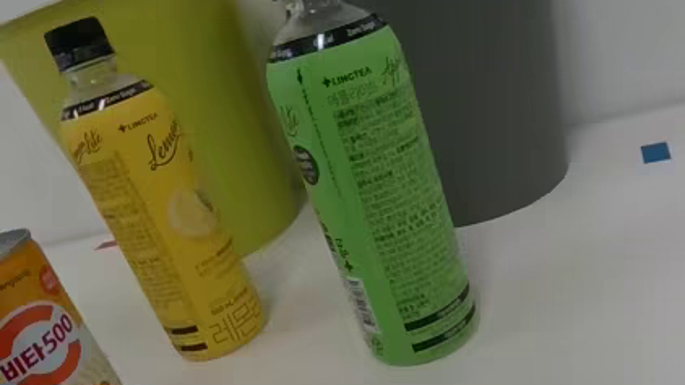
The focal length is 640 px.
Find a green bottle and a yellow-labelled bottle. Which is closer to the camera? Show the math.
Green bottle: at (344, 96), depth ≈ 26.7 cm
Yellow-labelled bottle: at (137, 161), depth ≈ 34.7 cm
Comparison: 26.7 < 34.7
Answer: green bottle
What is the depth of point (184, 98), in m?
0.477
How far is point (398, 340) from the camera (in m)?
0.325
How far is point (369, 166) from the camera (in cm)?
28.2
